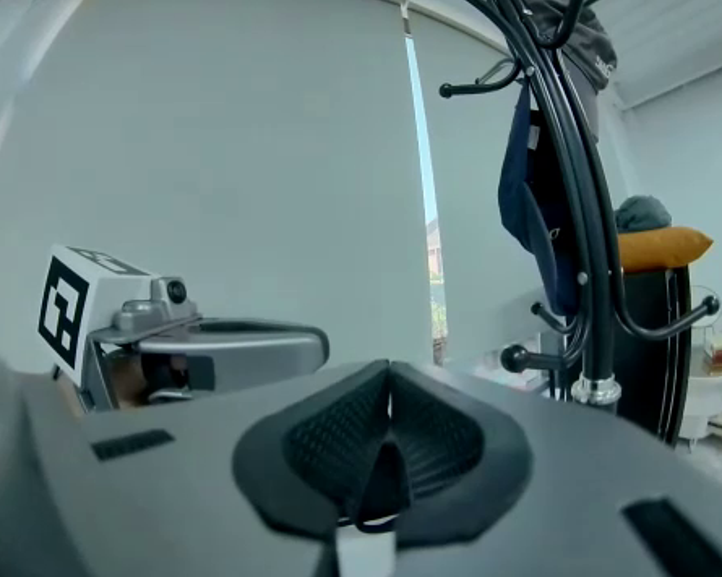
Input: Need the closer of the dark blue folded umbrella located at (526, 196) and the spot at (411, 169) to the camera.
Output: The dark blue folded umbrella located at (526, 196)
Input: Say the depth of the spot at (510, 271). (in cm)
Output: Roughly 93.2 centimeters
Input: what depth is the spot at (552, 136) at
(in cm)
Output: Roughly 17.2 centimeters
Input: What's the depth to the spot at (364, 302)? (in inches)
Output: Roughly 30.0 inches
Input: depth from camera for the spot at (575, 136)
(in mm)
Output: Roughly 160 millimeters
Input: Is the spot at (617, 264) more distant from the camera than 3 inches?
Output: Yes
